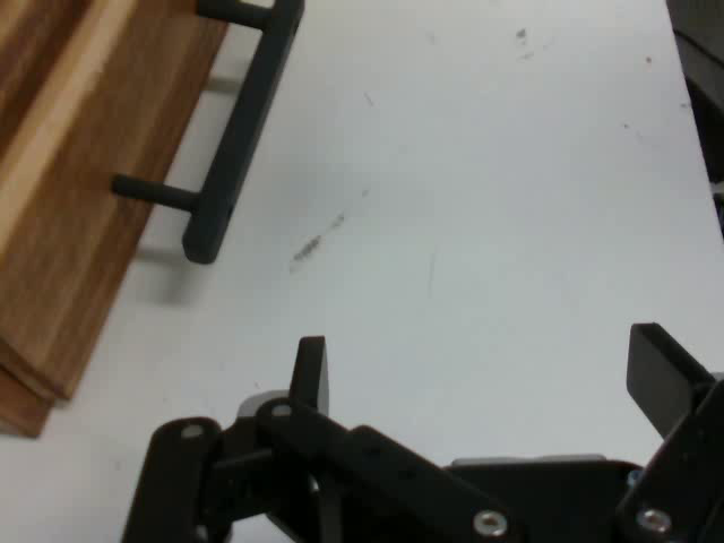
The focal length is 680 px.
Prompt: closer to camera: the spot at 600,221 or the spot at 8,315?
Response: the spot at 8,315

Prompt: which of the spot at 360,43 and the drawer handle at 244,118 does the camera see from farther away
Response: the spot at 360,43

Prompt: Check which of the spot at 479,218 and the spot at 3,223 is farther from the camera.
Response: the spot at 479,218

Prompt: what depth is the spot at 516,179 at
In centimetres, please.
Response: 41.1cm

